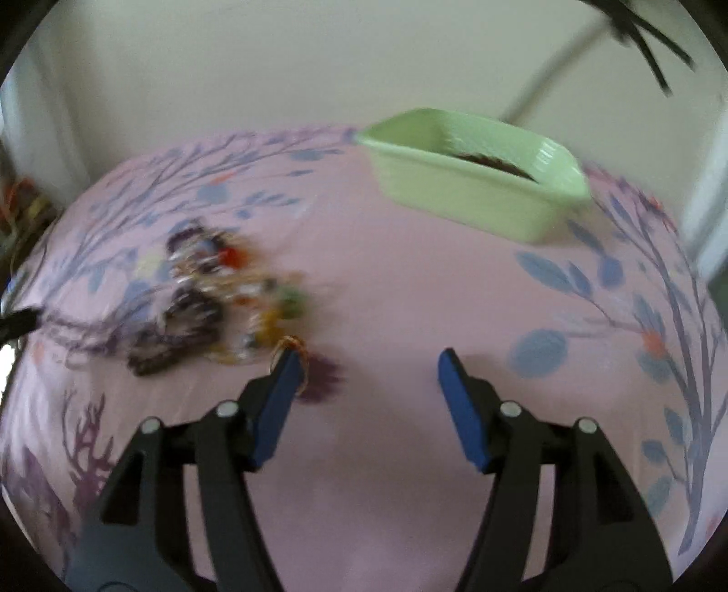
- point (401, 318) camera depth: 0.143 m
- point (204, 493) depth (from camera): 0.043 m
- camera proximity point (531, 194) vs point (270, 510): point (270, 510)
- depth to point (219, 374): 0.123 m
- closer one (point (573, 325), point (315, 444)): point (315, 444)
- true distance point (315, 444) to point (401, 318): 0.075 m
